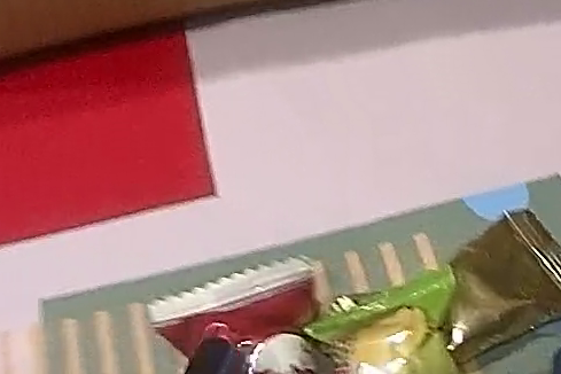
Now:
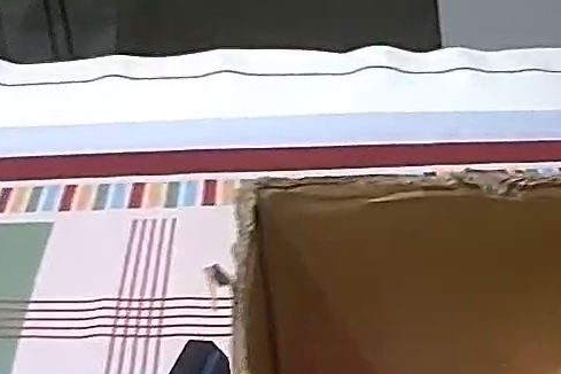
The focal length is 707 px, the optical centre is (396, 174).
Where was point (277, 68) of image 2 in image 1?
out of view
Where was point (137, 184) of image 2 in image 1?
out of view
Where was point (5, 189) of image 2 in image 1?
out of view
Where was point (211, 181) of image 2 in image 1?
out of view
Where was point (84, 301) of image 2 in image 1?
out of view
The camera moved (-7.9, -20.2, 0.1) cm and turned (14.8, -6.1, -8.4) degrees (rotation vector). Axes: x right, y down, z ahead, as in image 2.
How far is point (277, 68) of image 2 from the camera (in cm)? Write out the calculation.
In image 1: out of view, so can't triangulate
Depth ~ 57.3 cm
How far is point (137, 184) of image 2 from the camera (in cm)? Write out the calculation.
In image 1: out of view, so can't triangulate
Depth ~ 44.7 cm
